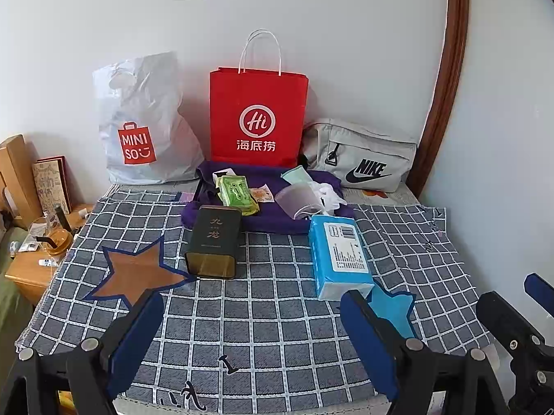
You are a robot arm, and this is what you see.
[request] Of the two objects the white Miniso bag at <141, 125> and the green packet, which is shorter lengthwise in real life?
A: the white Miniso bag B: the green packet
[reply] B
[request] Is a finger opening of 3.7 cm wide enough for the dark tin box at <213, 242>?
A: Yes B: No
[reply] B
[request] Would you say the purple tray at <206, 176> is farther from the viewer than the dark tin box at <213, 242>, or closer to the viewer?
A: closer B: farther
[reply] B
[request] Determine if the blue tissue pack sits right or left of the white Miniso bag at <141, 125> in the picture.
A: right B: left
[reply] A
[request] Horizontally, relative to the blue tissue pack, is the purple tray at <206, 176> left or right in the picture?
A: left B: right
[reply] A
